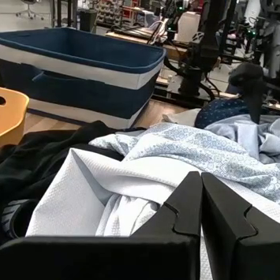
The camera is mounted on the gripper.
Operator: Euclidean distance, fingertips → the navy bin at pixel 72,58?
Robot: About 0.395 m
